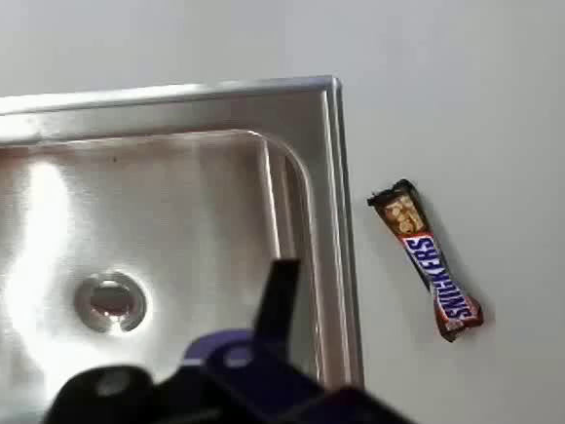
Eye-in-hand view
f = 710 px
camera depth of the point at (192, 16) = 50.4 cm
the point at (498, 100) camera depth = 49.6 cm
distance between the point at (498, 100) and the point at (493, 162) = 4.5 cm
